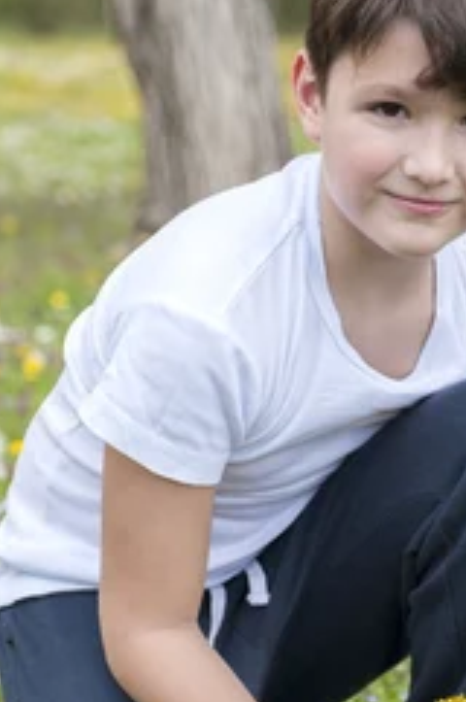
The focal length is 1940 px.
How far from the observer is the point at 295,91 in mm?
2640

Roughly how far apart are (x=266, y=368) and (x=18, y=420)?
3.39m

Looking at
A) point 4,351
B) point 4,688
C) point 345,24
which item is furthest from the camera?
point 4,351

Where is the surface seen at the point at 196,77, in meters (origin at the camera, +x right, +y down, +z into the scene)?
(-0.15, -1.12, 7.96)

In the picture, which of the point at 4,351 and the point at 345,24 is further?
the point at 4,351

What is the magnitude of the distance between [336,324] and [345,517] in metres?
0.30

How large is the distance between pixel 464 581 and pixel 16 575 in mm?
682

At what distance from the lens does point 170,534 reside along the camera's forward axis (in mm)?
2500

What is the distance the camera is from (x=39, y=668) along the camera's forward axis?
2764 millimetres

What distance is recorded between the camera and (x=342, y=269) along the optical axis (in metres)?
2.67

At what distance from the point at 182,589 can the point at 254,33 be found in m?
5.76

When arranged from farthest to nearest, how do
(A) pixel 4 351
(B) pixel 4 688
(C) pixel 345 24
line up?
(A) pixel 4 351, (B) pixel 4 688, (C) pixel 345 24

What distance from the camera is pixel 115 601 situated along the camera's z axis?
2.54m

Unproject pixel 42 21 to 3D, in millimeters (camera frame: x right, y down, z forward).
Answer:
(-4039, -6989, 41585)

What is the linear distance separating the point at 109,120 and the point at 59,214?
21.7 ft

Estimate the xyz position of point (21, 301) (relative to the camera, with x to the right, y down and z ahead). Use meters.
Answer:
(-0.87, -0.21, 8.12)

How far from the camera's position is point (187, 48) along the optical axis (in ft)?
26.1

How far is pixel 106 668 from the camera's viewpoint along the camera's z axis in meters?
2.72

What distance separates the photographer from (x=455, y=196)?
247cm

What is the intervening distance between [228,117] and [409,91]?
5.59 metres

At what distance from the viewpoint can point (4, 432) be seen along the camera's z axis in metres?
5.72

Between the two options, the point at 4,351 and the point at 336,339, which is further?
the point at 4,351
